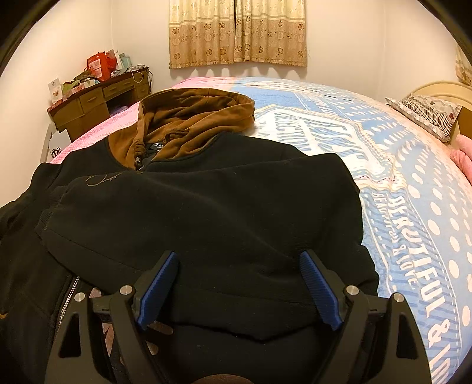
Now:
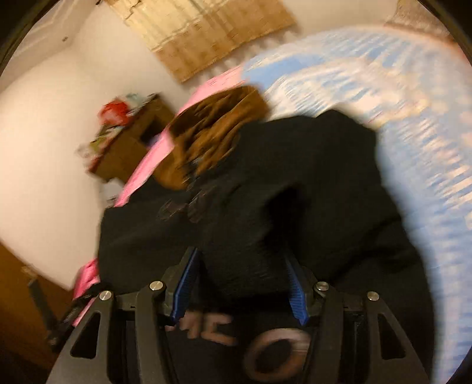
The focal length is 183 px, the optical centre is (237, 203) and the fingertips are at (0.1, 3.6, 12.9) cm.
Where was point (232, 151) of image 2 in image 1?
[203, 150]
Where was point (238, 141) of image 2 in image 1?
[214, 143]
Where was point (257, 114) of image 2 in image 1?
[242, 126]
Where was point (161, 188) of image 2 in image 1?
[111, 157]
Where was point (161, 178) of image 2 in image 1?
[114, 146]
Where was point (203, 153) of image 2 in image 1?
[169, 140]
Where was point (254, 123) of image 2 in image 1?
[236, 133]
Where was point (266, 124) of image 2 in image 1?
[250, 140]
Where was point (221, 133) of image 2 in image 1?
[198, 127]
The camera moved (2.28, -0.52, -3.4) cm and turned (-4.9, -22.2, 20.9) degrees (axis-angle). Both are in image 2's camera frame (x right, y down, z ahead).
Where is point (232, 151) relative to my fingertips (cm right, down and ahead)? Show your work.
In image 1: (203, 150)
Lens distortion: too large to triangulate
Depth ≈ 24.0 cm
Right of the camera ≈ -0.7 cm
Down from the camera ≈ -7.0 cm
From the fingertips = (right, down, depth) - fingertips = (-0.7, -7.0, 24.0) - (0.1, 3.6, 12.9) = (-0.8, -10.6, 11.1) cm
Is that point where the fingertips would close? no
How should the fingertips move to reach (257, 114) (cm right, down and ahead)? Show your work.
In image 1: (242, 126)
Lens distortion: too large to triangulate
Depth ≈ 27.4 cm
Right of the camera ≈ 3.2 cm
Down from the camera ≈ -14.6 cm
From the fingertips = (right, down, depth) - fingertips = (3.2, -14.6, 27.4) - (0.1, 3.6, 12.9) = (3.1, -18.2, 14.5) cm
Is that point where the fingertips would close? no
